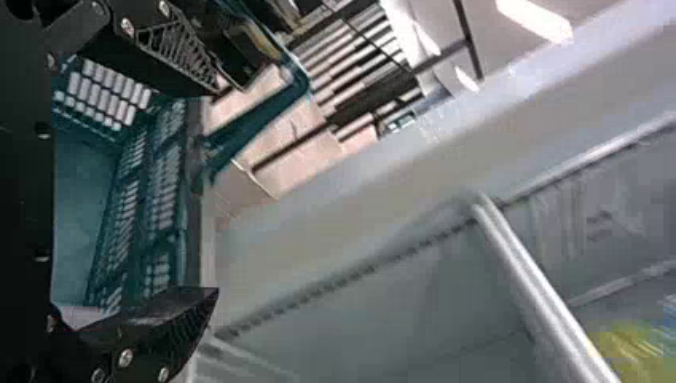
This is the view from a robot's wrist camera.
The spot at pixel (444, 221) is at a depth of 29 centimeters.
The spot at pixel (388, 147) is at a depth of 27 centimeters.
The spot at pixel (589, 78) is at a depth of 23 centimeters.
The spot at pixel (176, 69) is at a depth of 14 centimeters.
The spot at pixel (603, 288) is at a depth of 44 centimeters.
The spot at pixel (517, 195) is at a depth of 28 centimeters.
